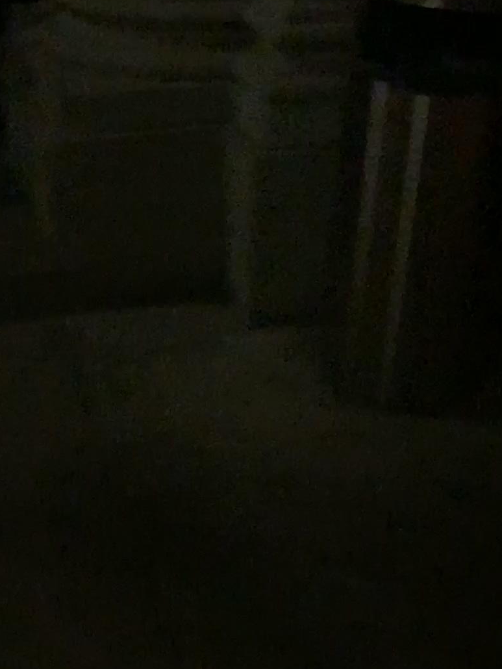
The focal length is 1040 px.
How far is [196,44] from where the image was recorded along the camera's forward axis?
255cm

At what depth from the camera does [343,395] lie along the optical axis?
242 centimetres

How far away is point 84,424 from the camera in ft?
7.71

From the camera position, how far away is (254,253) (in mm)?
2632

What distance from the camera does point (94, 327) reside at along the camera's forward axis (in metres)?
2.66

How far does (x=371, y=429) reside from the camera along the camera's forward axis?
237 cm

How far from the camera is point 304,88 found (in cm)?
240

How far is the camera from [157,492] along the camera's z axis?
7.14 ft

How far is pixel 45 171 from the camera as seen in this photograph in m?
2.52
